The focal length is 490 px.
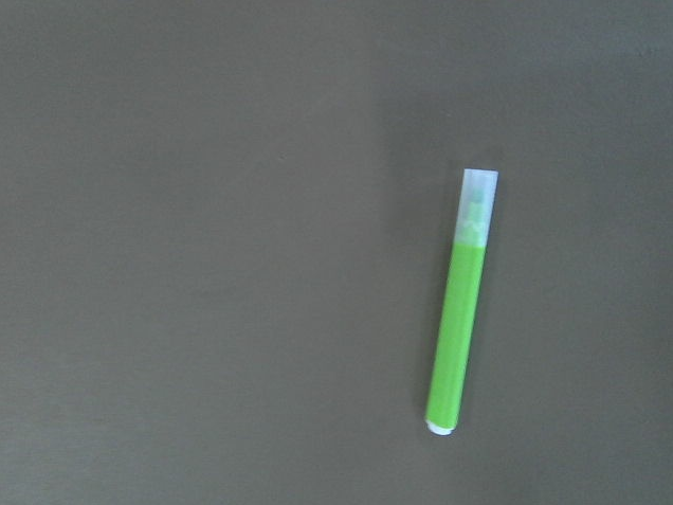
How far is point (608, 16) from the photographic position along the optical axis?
235mm

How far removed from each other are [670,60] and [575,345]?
5.92 inches

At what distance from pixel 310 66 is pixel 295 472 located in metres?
0.207

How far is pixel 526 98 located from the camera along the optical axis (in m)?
0.238

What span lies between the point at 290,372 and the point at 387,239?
8.4 cm

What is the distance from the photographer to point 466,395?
0.262 m

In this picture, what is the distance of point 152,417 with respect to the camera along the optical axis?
25.0 centimetres

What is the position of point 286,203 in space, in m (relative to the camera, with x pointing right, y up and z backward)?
(-0.024, 0.023, -0.237)

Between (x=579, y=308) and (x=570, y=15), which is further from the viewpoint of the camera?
(x=579, y=308)

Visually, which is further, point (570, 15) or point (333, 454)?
point (333, 454)

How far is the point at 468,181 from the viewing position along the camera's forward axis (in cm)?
23.7

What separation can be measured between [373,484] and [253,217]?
0.158 metres

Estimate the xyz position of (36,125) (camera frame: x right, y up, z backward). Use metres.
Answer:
(-0.135, 0.057, -0.222)

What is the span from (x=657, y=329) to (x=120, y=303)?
281mm

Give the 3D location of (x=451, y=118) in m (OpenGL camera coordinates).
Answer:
(0.055, 0.065, -0.237)

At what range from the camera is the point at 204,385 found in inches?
9.83

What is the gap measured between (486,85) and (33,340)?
9.87 inches

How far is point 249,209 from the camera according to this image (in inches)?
9.30

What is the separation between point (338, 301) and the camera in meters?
0.248

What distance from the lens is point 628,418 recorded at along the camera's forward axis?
0.272m

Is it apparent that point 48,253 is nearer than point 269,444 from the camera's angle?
Yes
